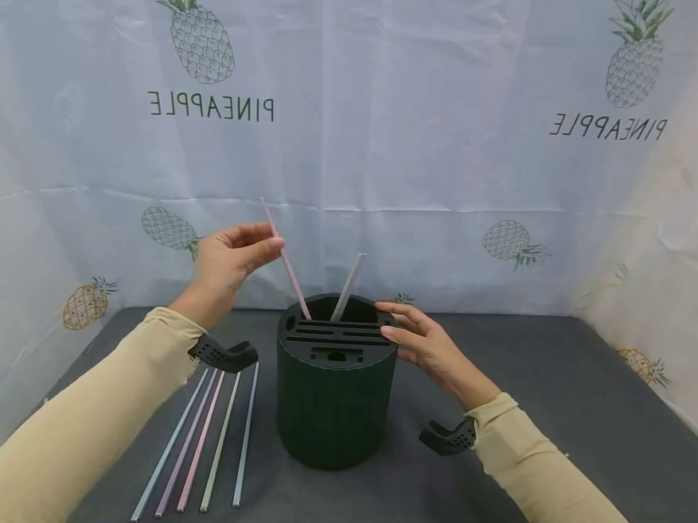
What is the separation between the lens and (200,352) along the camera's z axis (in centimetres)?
35.1

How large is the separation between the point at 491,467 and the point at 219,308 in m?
0.33

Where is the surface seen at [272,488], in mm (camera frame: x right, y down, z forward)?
(-98, 321, 468)

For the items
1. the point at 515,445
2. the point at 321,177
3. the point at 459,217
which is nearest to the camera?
the point at 515,445

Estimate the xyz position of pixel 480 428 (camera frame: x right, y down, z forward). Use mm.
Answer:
(135, 190, 381)

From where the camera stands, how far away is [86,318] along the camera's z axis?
755 millimetres

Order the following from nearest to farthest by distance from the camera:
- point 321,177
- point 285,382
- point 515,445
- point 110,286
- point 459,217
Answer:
point 515,445, point 285,382, point 321,177, point 459,217, point 110,286

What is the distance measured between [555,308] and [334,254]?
0.52 m

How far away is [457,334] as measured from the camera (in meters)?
0.77

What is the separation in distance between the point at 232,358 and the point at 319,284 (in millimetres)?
359

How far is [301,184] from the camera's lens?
1.994ft

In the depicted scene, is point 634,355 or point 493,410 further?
point 634,355

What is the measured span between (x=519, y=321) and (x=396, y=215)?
0.42 meters

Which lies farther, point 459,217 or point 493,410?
point 459,217

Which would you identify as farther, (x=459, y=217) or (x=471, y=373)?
(x=459, y=217)

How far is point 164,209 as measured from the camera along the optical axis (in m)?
0.61

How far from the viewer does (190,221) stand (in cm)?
62.7

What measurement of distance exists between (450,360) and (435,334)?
0.04 metres

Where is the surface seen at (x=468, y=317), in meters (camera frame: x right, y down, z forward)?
(0.262, 0.137, 0.814)

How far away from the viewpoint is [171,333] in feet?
1.08

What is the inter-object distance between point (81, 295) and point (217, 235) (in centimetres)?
52.1

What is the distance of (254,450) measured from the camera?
50.4 centimetres

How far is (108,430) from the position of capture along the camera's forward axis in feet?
0.94
